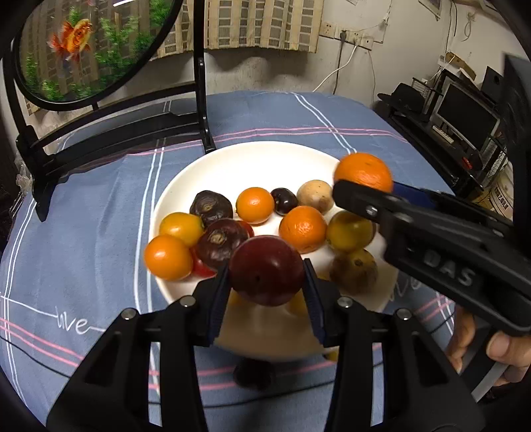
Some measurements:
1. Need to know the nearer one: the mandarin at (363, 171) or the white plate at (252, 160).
The mandarin is closer.
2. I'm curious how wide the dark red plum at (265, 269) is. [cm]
About 3.9 centimetres across.
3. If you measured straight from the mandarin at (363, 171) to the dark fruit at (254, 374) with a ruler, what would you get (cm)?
They're about 16.2 centimetres apart.
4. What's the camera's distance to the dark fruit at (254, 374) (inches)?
4.5 inches from the camera.
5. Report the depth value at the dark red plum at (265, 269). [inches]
3.7 inches.
